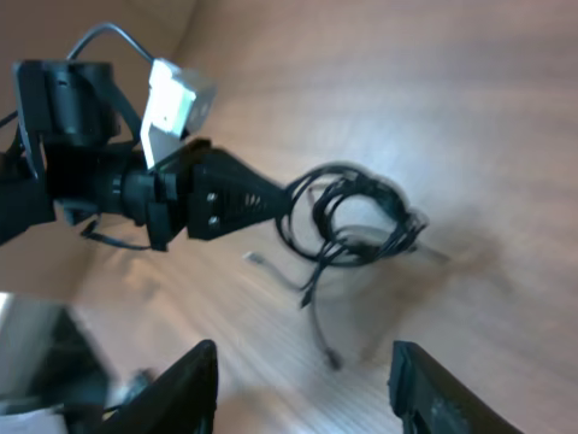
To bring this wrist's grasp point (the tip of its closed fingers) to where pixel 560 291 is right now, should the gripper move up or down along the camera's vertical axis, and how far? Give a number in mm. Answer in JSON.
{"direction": "down", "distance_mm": 22}

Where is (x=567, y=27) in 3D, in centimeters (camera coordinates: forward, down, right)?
(33.2, -17.0, 25.0)

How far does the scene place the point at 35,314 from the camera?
2.024 m

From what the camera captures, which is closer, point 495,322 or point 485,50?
point 495,322

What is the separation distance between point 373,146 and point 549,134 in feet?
0.584

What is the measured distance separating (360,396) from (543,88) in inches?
12.95

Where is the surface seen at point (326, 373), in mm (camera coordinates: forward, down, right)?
(405, 163, 40)

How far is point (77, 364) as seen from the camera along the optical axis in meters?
2.190

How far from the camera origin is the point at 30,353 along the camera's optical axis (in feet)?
6.771

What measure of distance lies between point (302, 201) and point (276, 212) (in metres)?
0.188

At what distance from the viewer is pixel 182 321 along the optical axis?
1.984ft

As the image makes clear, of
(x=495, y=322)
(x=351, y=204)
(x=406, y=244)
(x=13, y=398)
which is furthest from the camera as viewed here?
(x=13, y=398)

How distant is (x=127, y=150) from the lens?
32.4 centimetres

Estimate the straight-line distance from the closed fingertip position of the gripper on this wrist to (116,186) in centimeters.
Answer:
26.0

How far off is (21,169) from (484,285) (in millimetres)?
378

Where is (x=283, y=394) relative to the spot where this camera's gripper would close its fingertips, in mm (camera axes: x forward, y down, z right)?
(341, 164, -11)

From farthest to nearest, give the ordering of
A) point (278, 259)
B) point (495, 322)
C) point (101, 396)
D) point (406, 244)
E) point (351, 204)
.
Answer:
point (101, 396)
point (278, 259)
point (351, 204)
point (406, 244)
point (495, 322)

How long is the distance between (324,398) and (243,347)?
0.138 metres

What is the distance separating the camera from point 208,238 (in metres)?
0.321

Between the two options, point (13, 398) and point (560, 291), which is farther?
point (13, 398)

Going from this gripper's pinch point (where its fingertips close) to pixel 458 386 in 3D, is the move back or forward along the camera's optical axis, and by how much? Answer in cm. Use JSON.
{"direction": "back", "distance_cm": 2.7}

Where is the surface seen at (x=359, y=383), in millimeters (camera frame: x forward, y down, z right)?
(376, 162, 69)

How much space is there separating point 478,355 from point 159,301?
0.516 meters

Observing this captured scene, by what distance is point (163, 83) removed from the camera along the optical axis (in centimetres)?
26.9

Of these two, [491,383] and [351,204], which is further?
[351,204]

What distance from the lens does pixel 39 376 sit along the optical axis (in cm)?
212.2

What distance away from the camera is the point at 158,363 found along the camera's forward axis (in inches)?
24.35
